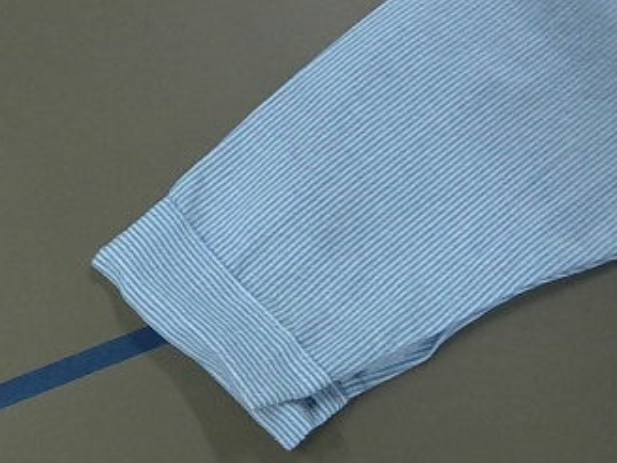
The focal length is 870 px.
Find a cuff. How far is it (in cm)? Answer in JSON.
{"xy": [170, 275], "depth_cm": 36.4}
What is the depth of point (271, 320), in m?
0.360
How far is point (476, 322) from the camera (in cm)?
36.8
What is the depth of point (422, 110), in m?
0.388
